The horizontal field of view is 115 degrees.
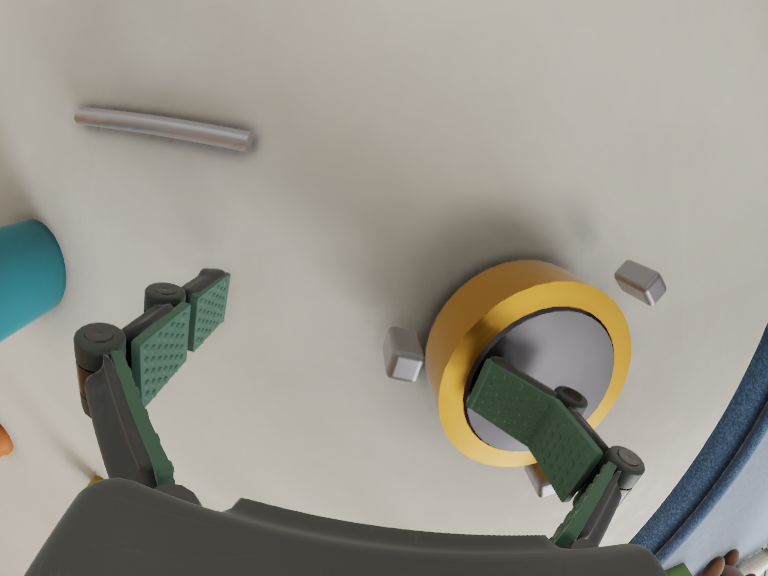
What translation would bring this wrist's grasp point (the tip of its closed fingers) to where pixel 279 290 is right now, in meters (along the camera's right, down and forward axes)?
(-0.048, -0.021, 0.027)

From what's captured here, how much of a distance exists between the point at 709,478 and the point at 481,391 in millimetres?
1410

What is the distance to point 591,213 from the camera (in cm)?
19.3

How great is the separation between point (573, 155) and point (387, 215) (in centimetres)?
10.8

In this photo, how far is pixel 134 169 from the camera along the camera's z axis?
0.553 ft

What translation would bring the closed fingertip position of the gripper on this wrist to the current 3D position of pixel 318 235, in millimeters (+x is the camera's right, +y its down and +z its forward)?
(-26, -48, 19)

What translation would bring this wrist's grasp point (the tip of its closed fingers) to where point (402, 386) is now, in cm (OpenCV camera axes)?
(1.8, 3.5, 4.9)

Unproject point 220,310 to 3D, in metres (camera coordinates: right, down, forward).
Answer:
(-0.072, 0.010, 0.158)

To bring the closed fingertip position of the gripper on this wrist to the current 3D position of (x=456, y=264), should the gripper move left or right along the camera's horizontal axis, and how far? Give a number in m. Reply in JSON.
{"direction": "right", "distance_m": 0.045}

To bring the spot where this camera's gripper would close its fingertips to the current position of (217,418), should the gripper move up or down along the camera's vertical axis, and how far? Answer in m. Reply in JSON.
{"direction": "down", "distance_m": 0.061}

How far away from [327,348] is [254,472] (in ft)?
0.38

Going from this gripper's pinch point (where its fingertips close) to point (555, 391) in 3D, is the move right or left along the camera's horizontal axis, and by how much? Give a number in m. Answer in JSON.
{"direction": "right", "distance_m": 0.076}

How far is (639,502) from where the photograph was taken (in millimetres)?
289

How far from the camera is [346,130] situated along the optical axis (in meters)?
0.17

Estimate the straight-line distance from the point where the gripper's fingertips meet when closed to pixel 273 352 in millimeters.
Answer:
68

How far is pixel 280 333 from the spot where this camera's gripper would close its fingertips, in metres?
0.06

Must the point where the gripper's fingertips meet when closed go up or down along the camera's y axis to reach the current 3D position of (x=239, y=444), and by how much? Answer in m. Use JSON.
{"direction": "down", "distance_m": 0.081}

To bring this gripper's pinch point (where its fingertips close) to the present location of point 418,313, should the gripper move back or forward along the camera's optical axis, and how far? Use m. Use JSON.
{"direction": "forward", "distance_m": 0.036}

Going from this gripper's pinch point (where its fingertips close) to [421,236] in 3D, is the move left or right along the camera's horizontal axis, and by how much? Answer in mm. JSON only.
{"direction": "right", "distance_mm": 26}

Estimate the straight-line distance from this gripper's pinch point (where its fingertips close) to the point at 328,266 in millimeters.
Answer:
46
